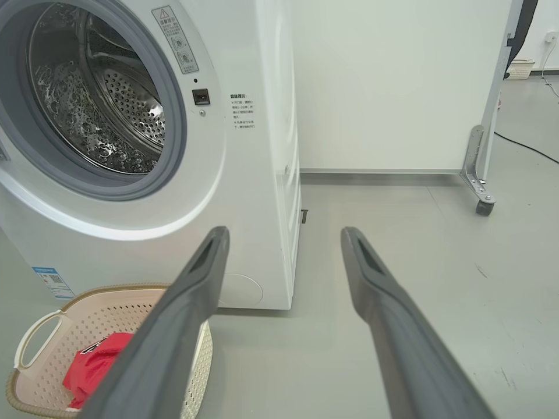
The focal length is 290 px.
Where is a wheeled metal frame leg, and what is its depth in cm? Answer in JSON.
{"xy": [469, 175], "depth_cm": 94.0}
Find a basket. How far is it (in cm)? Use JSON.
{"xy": [109, 310], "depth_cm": 55.0}
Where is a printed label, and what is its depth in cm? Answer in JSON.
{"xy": [49, 275], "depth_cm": 62.2}
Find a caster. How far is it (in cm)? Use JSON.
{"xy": [484, 207], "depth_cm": 83.8}
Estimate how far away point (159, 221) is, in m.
0.515
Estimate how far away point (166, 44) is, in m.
0.350
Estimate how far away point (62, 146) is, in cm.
52.0
